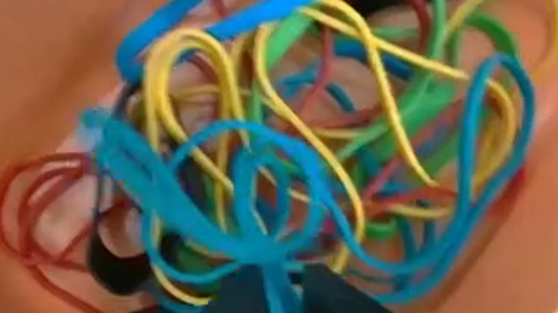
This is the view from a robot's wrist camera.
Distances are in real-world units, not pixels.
Can you estimate how far the spot at (42,73) is from the spot at (110,246)? Tell me briefly.
5.0 centimetres

Camera-to-spot at (357,267) range? Tell me briefly.
Around 15.2 centimetres.

how about the spot at (38,44), is it farther than 9 centimetres from the camera
yes

